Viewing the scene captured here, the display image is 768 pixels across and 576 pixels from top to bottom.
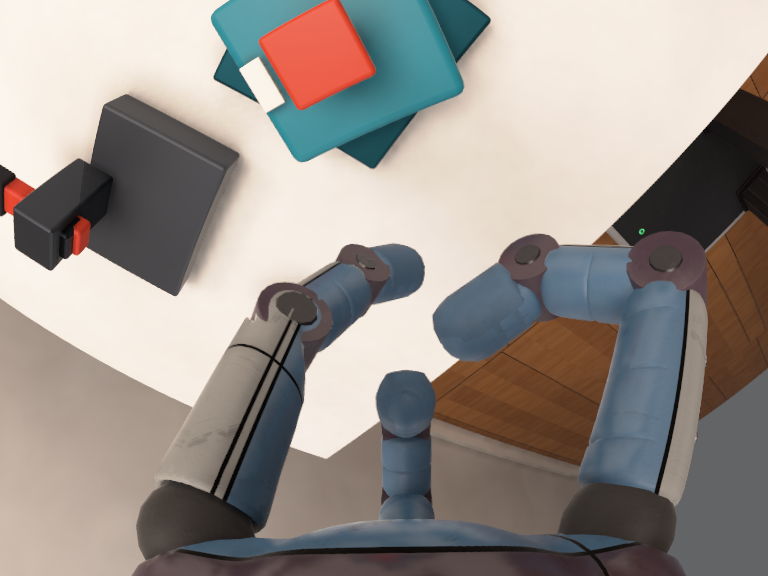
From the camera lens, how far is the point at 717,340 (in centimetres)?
157.1

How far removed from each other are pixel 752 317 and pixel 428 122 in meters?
2.290

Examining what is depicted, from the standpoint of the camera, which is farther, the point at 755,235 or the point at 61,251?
the point at 755,235

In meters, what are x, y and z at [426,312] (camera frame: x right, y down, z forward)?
(0.050, 0.029, 0.460)

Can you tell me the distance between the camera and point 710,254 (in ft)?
4.057

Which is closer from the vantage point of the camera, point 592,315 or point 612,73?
point 592,315

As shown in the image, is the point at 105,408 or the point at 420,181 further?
the point at 105,408

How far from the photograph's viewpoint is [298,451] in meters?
1.406

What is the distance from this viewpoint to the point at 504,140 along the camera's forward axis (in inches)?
12.81

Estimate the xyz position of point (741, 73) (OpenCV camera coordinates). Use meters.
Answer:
(0.372, -0.223, 0.243)

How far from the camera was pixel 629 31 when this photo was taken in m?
0.246

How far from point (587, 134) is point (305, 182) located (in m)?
0.271

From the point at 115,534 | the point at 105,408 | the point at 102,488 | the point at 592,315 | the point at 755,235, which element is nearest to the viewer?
the point at 592,315

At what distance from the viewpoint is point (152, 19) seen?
248mm

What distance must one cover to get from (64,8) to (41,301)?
45.9 cm

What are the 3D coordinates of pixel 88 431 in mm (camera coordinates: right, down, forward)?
(-949, 461, 955)

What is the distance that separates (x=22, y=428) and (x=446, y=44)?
143.0 cm

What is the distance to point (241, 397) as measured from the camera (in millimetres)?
62

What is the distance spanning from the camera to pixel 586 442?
2.171m

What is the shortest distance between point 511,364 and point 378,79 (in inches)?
63.12

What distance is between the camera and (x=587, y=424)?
201.9cm

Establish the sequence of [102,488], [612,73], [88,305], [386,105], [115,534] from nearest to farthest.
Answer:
[386,105] < [612,73] < [88,305] < [115,534] < [102,488]

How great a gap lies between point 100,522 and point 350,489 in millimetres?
941
